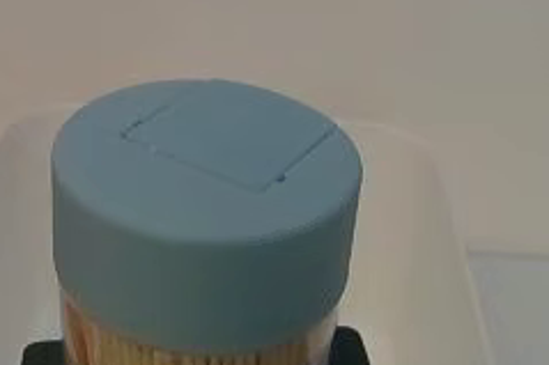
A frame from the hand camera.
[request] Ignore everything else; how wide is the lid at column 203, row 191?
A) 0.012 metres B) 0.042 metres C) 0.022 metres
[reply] B)
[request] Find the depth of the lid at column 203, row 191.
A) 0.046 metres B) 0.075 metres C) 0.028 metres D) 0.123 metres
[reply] D)
